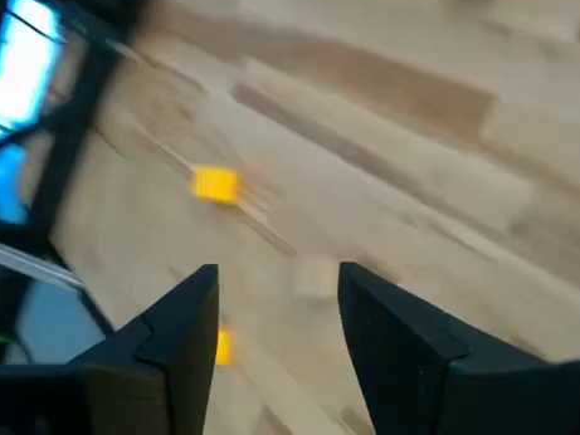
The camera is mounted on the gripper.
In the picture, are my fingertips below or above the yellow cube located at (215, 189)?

below

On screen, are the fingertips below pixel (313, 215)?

yes

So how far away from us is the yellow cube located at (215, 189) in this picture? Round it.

0.39 m

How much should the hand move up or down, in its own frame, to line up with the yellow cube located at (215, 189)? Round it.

down by 0.06 m

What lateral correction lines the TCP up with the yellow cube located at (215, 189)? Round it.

left by 0.04 m

